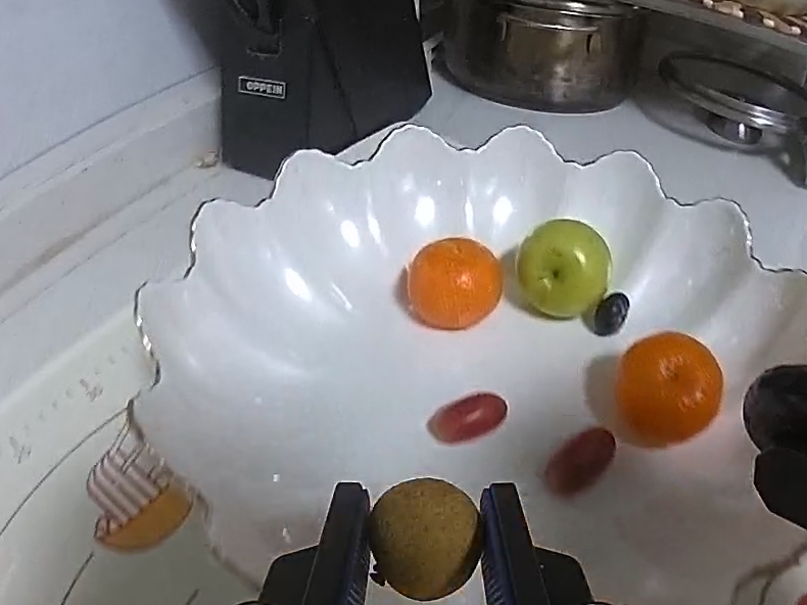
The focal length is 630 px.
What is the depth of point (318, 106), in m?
0.386
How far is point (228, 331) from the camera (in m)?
0.266
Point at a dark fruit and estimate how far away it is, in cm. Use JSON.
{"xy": [791, 406], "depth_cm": 12.7}
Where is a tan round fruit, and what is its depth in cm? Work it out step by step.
Location: (422, 525)
Edge pixels: (425, 478), (425, 600)
Span in the image = 600 − 478 = 122 px
True span ≈ 2.3 cm
Depth = focal length × true span ÷ span in the image = 630 × 2.3 ÷ 122 = 11.9 cm
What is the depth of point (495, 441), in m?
0.263
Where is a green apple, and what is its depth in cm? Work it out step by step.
Location: (564, 263)
Edge pixels: (563, 219), (563, 318)
Span in the image = 318 − 219 = 99 px
True span ≈ 4.8 cm
Depth = focal length × true span ÷ span in the image = 630 × 4.8 ÷ 99 = 30.5 cm
